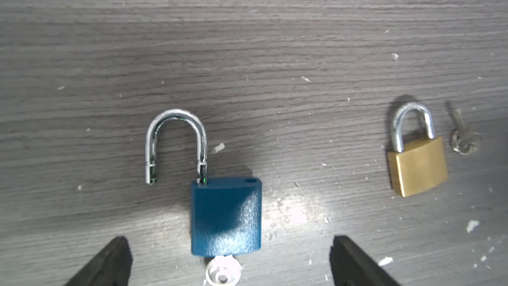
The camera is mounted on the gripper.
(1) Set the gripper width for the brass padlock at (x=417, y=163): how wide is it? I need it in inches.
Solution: approximately 1.4 in
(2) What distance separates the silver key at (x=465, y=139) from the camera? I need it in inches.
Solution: approximately 6.3 in
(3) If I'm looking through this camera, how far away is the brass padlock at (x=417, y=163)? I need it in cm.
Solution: approximately 14.6 cm
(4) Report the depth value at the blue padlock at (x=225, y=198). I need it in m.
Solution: approximately 0.121 m
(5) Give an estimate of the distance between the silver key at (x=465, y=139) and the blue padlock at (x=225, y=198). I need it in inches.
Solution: approximately 6.6 in
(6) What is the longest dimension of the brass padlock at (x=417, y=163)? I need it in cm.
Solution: approximately 5.3 cm
